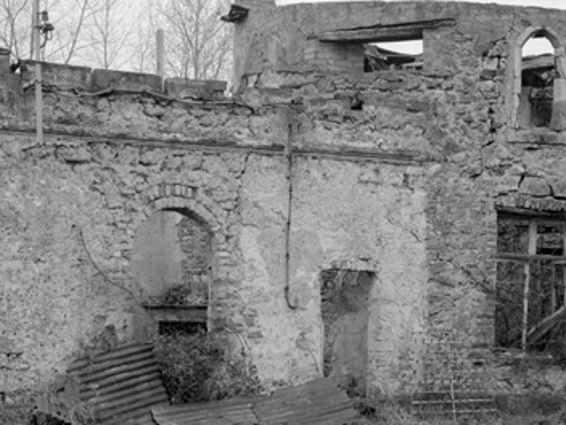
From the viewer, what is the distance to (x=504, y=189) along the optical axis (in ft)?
56.6

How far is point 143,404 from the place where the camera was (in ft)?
47.2

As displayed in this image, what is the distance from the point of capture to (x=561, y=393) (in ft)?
56.5

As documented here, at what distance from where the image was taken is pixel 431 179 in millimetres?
16944

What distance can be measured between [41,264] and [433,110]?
19.4ft

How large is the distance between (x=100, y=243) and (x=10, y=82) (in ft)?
7.27

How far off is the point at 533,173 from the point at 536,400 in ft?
10.5

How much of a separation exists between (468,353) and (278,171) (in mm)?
3794

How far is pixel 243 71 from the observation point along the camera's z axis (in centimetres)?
1874

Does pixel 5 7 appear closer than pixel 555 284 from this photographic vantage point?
No

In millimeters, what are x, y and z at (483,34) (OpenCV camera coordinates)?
(2868, -2544, 17163)

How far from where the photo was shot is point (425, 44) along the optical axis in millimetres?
17209

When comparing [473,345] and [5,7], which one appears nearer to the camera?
[473,345]

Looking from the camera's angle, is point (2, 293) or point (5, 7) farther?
point (5, 7)

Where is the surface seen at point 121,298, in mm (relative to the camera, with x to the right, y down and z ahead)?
(-1974, 1048, 14931)

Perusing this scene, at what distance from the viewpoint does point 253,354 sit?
51.2 feet

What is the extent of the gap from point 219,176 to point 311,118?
156 cm

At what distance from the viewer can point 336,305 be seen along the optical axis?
17.7 meters

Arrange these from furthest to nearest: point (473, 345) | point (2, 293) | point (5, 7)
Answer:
point (5, 7), point (473, 345), point (2, 293)

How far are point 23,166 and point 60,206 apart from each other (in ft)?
2.14

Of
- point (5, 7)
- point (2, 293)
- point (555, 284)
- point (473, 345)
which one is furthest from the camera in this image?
point (5, 7)

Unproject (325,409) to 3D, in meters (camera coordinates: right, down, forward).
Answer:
(0.53, 2.44, 15.17)

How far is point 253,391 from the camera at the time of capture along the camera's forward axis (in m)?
15.5
